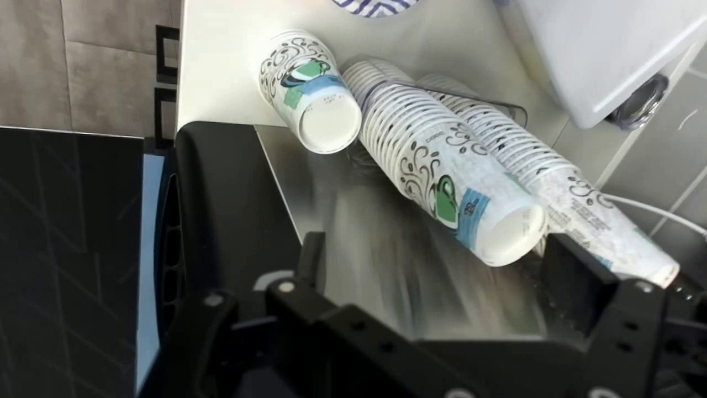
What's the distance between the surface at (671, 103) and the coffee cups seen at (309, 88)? approximately 0.533 m
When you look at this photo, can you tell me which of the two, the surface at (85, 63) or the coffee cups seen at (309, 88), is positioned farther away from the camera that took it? the surface at (85, 63)
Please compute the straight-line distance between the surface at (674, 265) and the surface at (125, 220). approximately 1.630 m
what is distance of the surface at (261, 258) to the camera approximately 0.311 m
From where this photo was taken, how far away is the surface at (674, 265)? approximately 0.317 m
